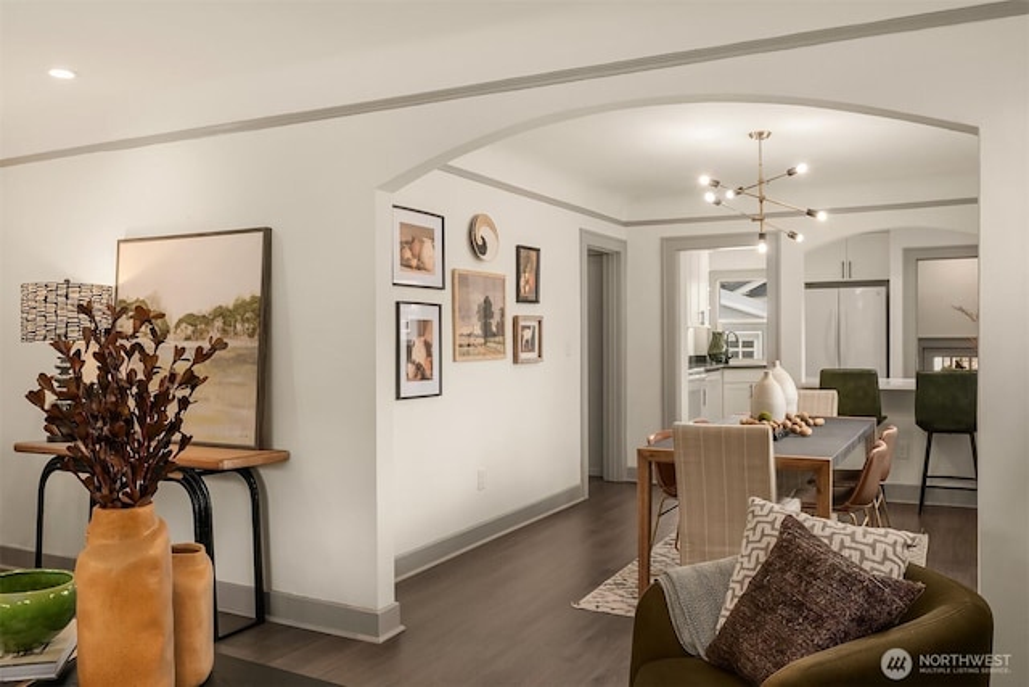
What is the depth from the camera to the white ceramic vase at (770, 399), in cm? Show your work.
Edge pixels: (769, 370), (769, 420)
True size across the line of sight: about 26.8 cm
Size in the image = 420 - 370 = 50 px
Focal length: about 880 px
Distance from the camera = focal length * true size / size in the image = 880 * 26.8 / 50 = 471.7 cm
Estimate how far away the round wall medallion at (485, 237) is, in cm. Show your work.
Edge pixels: (478, 213), (488, 261)
True size across the line of sight: about 30.0 cm
Size in the image = sqrt((488 - 478)^2 + (261 - 213)^2) = 49 px
Distance from the camera = focal length * true size / size in the image = 880 * 30.0 / 49 = 538.8 cm
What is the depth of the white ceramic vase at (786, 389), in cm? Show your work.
Edge pixels: (777, 360), (797, 413)
True size across the line of sight: about 32.0 cm
Size in the image = sqrt((797 - 777)^2 + (413 - 360)^2) = 57 px
Distance from the camera = focal length * true size / size in the image = 880 * 32.0 / 57 = 494.0 cm
